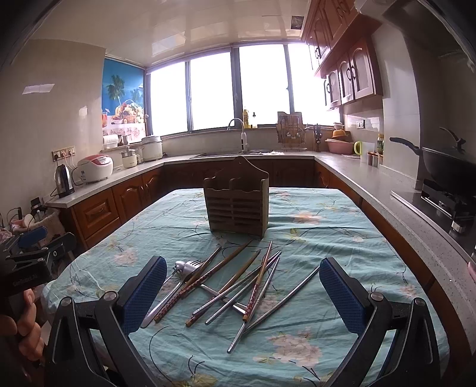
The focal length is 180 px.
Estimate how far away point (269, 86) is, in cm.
171.7
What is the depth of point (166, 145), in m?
2.009
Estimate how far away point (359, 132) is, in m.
1.325
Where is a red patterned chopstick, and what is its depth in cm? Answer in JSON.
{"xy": [257, 284], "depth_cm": 25.5}
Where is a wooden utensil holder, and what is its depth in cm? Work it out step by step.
Position in the image: (236, 205)
Endpoints: (235, 233), (236, 156)
Size in the image = sqrt((236 - 235)**2 + (233 - 156)**2) = 77 px
True size ~ 17.6 cm
Distance = focal length * true size / size in the image = 180 * 17.6 / 77 = 41.1 cm
